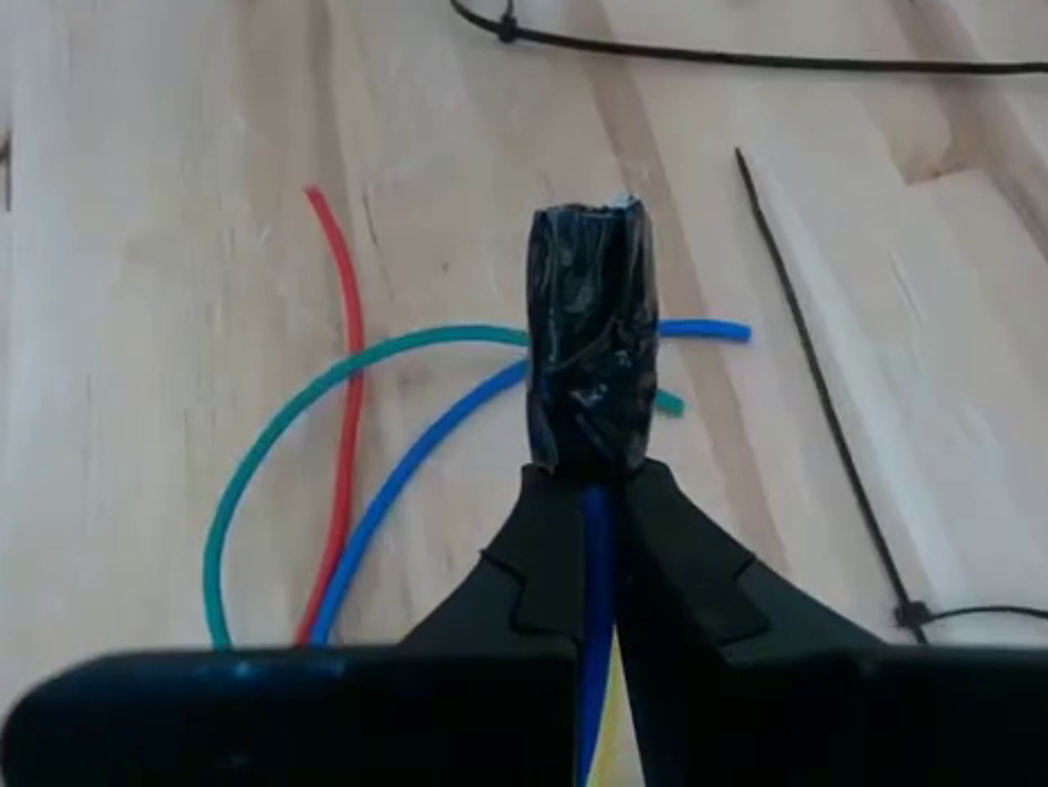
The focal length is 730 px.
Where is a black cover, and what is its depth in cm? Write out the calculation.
Pixel: (592, 259)
Endpoints: (592, 207), (592, 480)
Apparent span = 480 - 207 = 273 px
Real span ≈ 3.7 cm
Depth = focal length * real span / apparent span = 730 * 3.7 / 273 = 9.9 cm
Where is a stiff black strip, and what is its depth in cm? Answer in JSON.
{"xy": [507, 30], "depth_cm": 27.4}
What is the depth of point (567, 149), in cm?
25.5
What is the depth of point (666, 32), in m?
0.268
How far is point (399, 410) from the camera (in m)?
0.228
